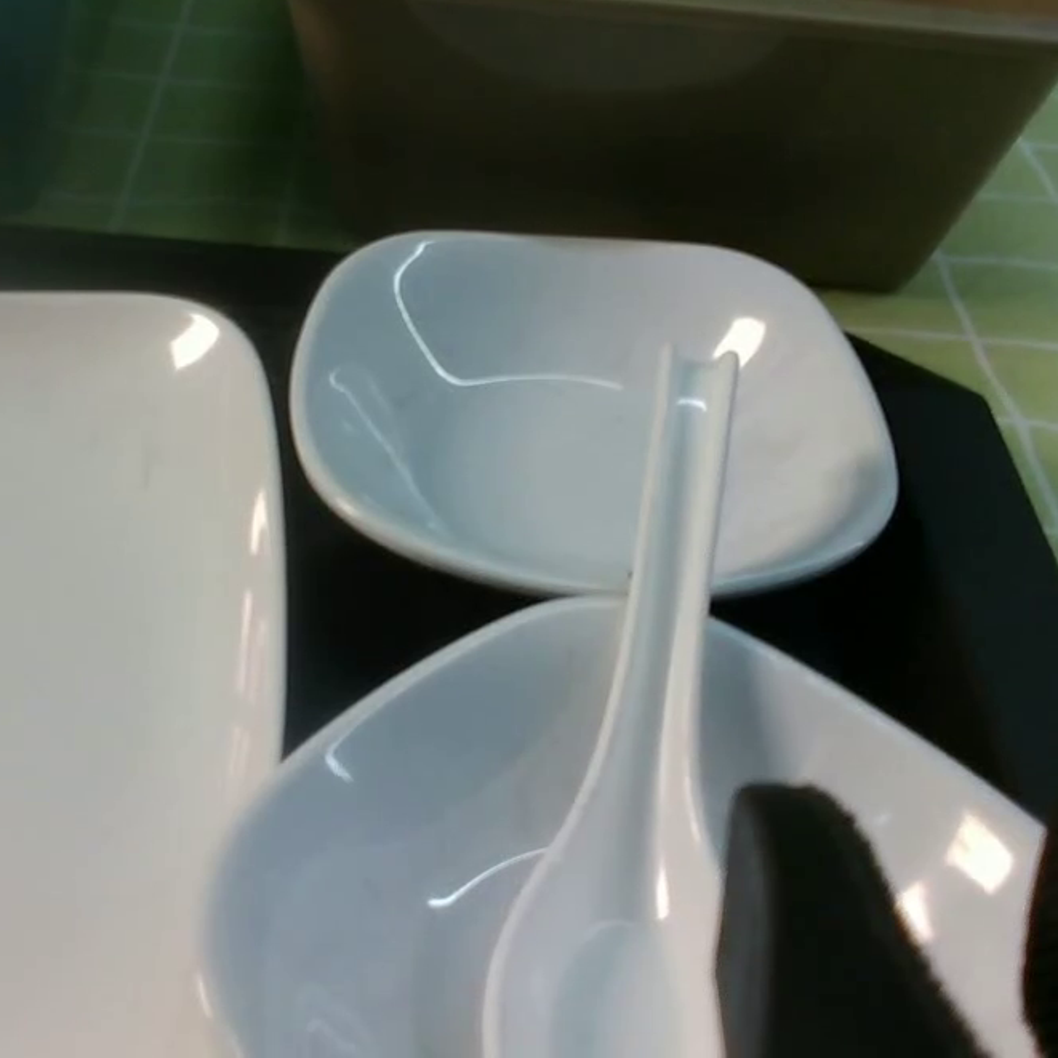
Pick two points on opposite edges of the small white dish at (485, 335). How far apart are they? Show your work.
Physical size ≈ 12.2 cm
Opposite edges: (291, 401), (887, 432)
Size in the image = √((887 − 291)² + (432 − 401)²) = 597 px
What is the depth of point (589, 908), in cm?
23.1
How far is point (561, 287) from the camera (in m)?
0.347
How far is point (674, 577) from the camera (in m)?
0.248
